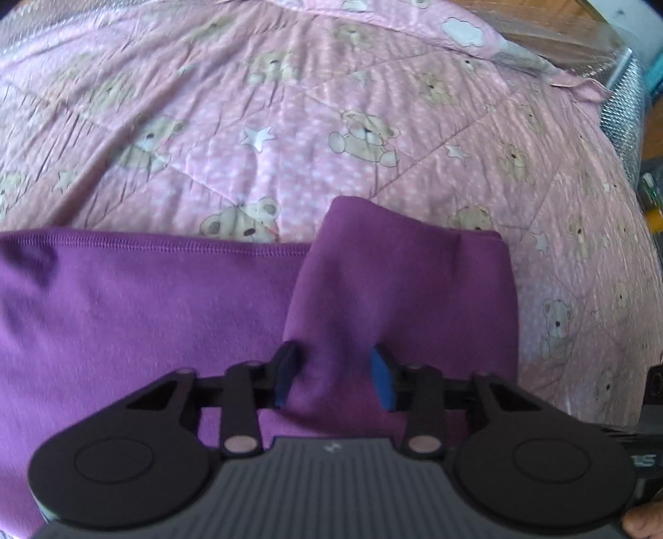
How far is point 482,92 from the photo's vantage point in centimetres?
31.2

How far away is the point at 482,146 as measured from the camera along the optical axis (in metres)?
0.272

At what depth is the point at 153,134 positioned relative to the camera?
19.2 cm

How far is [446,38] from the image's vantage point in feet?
1.044

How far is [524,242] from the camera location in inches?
9.70

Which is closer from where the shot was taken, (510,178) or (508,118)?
(510,178)

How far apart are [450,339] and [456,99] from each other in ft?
0.925

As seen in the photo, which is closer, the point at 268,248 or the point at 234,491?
the point at 234,491

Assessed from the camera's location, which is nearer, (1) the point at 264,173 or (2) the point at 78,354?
(2) the point at 78,354

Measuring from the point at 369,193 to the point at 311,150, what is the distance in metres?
0.055

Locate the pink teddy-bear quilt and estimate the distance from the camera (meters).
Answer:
(373,137), 0.237 meters

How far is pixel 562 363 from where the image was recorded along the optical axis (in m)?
0.222

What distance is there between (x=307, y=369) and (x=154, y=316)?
0.292ft

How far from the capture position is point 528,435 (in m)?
0.055

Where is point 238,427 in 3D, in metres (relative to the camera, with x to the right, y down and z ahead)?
(-0.022, 0.034, 0.064)

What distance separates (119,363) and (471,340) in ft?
0.657

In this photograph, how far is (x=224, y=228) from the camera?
7.32 inches

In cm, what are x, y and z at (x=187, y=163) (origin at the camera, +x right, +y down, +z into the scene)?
(-10.4, -8.4, 19.2)
